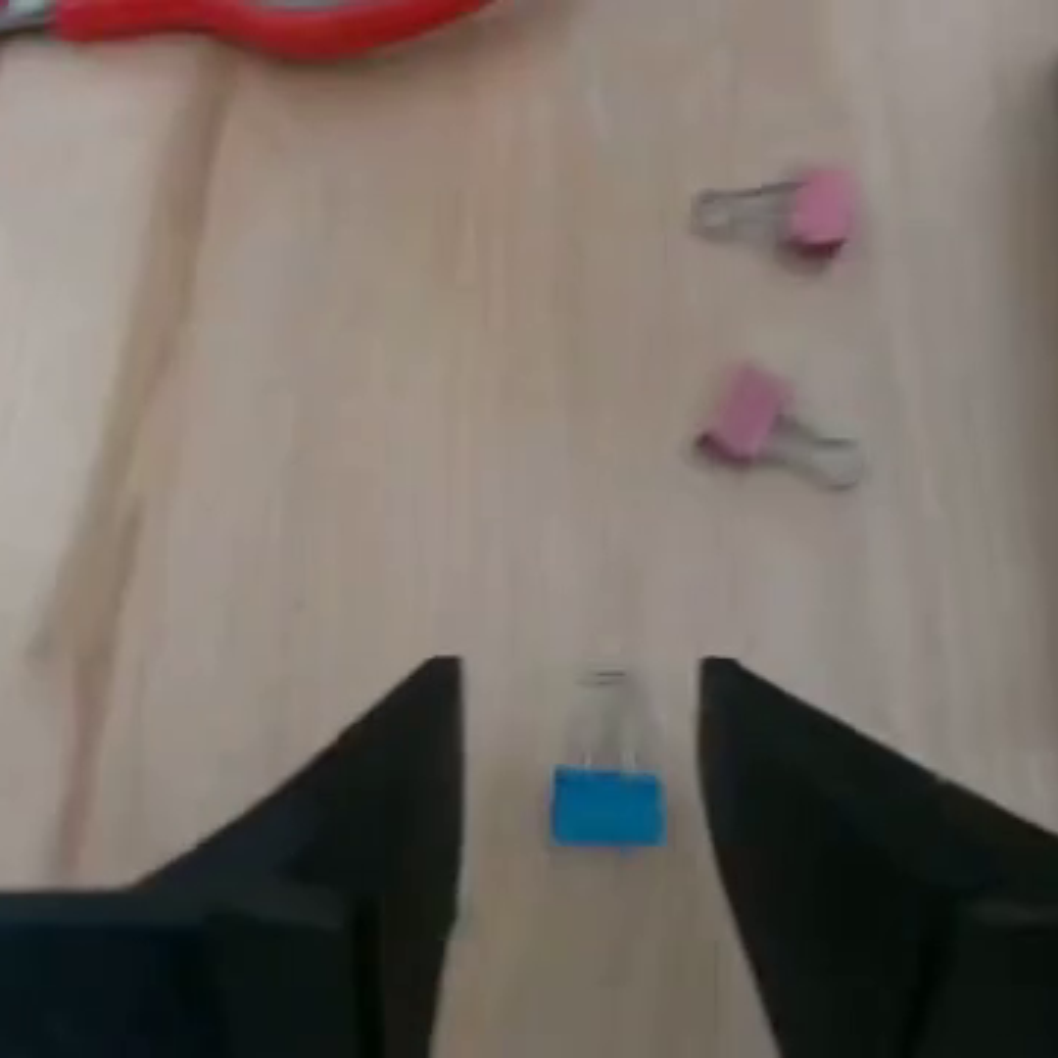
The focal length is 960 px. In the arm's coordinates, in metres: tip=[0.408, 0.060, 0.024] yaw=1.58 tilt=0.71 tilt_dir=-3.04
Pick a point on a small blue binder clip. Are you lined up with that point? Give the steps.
Small blue binder clip: at (606, 789)
Going straight down, the gripper lands at: (573, 737)
Error right in the image ≈ 0.004 m
Error up in the image ≈ -0.007 m
Image right, in the arm's axes = (cos(yaw), sin(yaw)) = (cos(1.58), sin(1.58)) = (-0.009, 1.000)
Image up, in the arm's axes = (-sin(yaw), cos(yaw)) = (-1.000, -0.009)
Move = error right × image right + error up × image up = 0.004 × (-0.009, 1.000) + (-0.007) × (-1.000, -0.009) = (0.007, 0.004) m
Goal = tip + move = (0.408, 0.060) + (0.007, 0.004) = (0.415, 0.064) m
Length of the move = √(0.007² + 0.004²) = 0.008 m
Lined up (within 0.02 m)? 0.008 < 0.02, so yes
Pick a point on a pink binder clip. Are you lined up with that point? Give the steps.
Pink binder clip: at (756, 436)
Going straight down, the gripper lands at: (573, 737)
Error right in the image ≈ 0.029 m
Error up in the image ≈ 0.046 m
Image right, in the arm's axes = (cos(yaw), sin(yaw)) = (cos(1.58), sin(1.58)) = (-0.009, 1.000)
Image up, in the arm's axes = (-sin(yaw), cos(yaw)) = (-1.000, -0.009)
Move = error right × image right + error up × image up = 0.029 × (-0.009, 1.000) + 0.046 × (-1.000, -0.009) = (-0.046, 0.029) m
Goal = tip + move = (0.408, 0.060) + (-0.046, 0.029) = (0.362, 0.089) m
Length of the move = √((-0.046)² + 0.029²) = 0.054 m
Lined up (within 0.02 m)? 0.054 ≥ 0.02, so no
